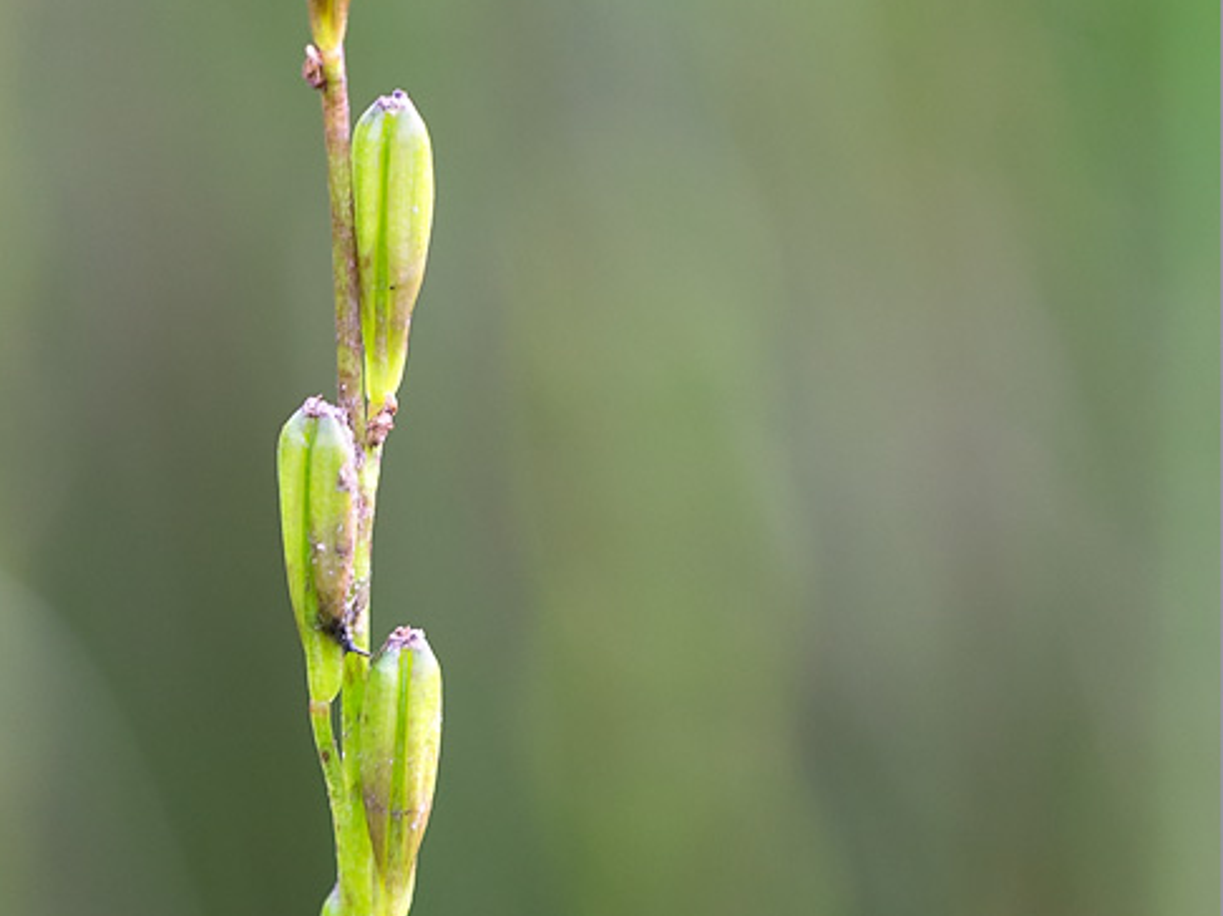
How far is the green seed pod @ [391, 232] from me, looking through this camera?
10.9 cm.

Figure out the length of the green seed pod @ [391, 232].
1.2 cm.

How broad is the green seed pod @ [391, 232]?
0.3 cm.

